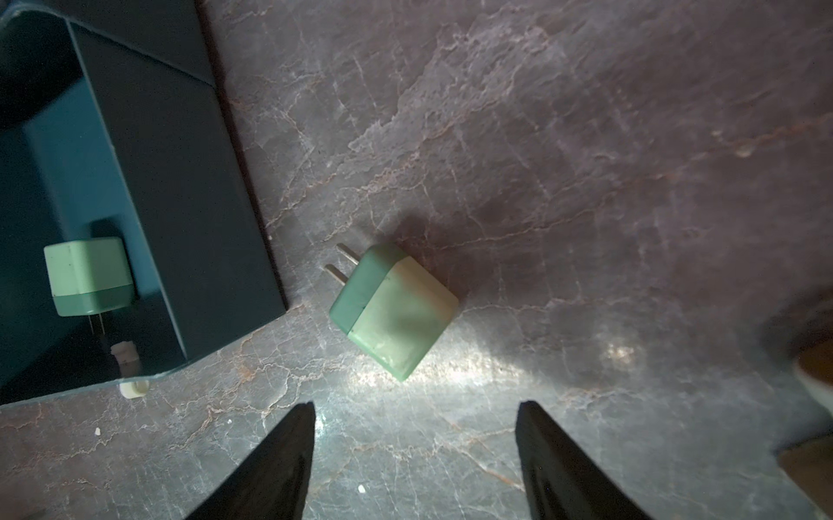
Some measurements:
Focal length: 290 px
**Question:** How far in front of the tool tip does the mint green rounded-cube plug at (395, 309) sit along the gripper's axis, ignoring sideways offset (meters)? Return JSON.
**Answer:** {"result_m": 0.038}

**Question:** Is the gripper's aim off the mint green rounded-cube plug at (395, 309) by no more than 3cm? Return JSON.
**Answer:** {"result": true}

